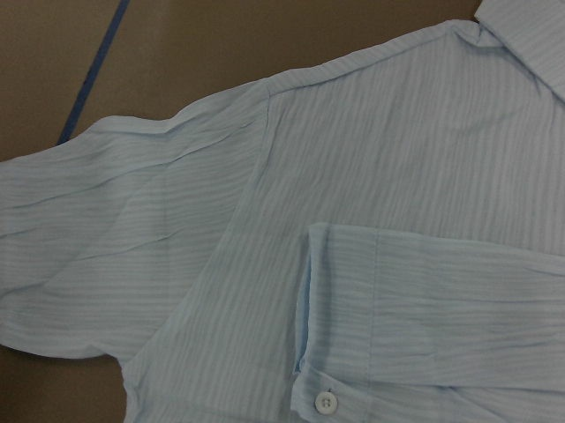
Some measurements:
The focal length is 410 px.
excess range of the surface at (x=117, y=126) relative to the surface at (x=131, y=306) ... 1.8 inches.
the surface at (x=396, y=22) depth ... 11.8 inches.
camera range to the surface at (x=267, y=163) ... 11.3 inches.
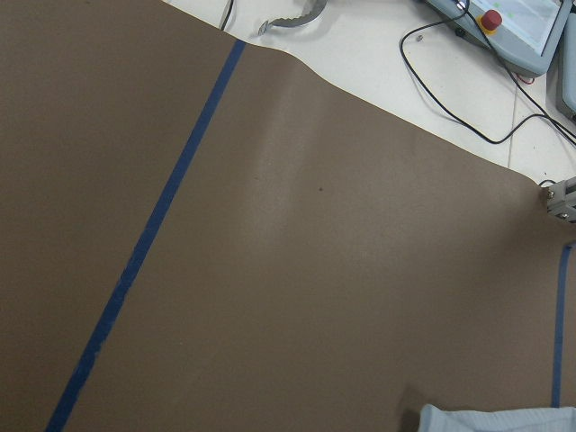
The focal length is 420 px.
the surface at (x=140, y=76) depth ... 14.3 inches.
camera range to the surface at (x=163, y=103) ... 14.2 inches.
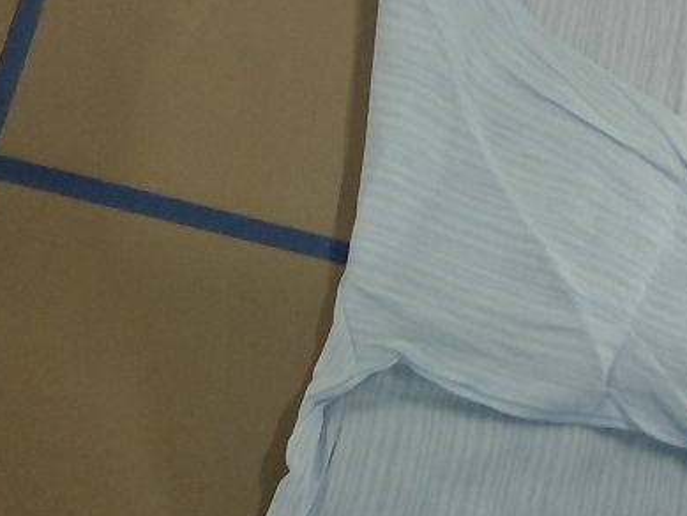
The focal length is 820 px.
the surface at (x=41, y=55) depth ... 13.4 inches.
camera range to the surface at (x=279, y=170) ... 13.7 inches.
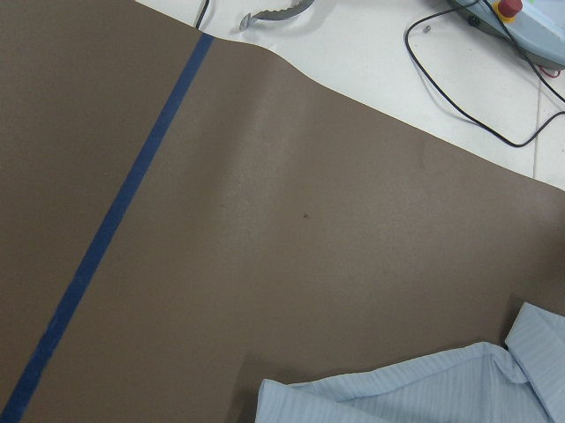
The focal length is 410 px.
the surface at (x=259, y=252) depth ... 11.1 inches.
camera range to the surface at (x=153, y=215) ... 10.7 inches.
